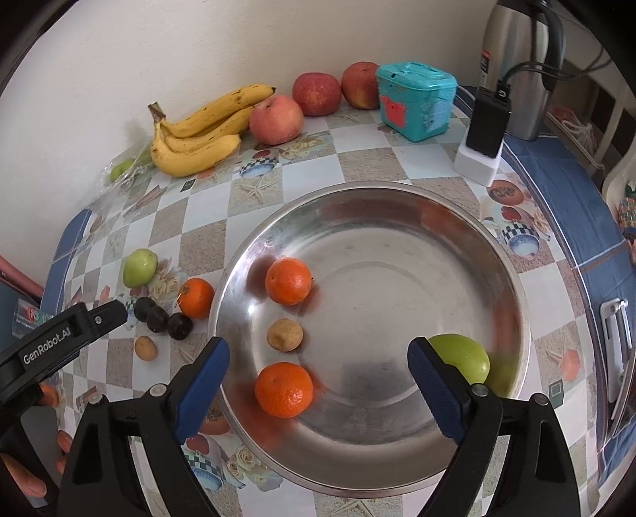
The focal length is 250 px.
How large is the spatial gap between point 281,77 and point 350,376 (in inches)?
17.58

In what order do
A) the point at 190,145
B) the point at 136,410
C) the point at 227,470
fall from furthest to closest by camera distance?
the point at 190,145 > the point at 227,470 > the point at 136,410

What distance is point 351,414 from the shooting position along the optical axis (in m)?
0.15

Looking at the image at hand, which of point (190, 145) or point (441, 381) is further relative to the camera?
point (190, 145)

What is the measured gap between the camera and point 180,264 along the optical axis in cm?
24.7

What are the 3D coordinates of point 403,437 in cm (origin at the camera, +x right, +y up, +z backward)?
(6.3, -11.8, -13.8)

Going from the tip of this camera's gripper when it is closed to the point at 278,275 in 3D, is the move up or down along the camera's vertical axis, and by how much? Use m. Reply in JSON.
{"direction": "up", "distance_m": 0.035}

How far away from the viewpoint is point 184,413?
63 mm

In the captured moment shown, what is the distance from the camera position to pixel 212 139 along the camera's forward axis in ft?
0.99

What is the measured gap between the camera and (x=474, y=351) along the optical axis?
0.406ft

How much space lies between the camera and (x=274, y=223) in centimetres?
19.8

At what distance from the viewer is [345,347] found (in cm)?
17.7

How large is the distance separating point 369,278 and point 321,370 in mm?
82

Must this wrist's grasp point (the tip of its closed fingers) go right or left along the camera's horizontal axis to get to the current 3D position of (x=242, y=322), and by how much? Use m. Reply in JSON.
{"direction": "left", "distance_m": 0.061}

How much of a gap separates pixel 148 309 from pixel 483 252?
0.32 m

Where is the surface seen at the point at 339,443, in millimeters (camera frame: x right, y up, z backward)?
(16, -123, -146)

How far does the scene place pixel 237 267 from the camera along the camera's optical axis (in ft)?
0.62

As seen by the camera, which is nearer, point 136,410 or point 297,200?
point 136,410

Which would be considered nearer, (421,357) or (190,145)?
(421,357)

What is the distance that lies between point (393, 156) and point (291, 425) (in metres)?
0.29

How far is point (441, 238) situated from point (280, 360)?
16.5 cm

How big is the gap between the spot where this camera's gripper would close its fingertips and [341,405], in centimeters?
7.0

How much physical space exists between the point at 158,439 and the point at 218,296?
14.1 centimetres

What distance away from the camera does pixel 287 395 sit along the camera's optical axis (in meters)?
0.14

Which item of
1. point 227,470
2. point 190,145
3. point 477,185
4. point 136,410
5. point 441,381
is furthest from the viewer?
point 190,145

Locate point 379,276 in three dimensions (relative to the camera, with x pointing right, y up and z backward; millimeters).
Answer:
(51, -3, -194)

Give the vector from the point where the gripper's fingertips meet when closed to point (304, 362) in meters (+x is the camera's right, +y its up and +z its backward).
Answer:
(-0.011, -0.032, -0.049)
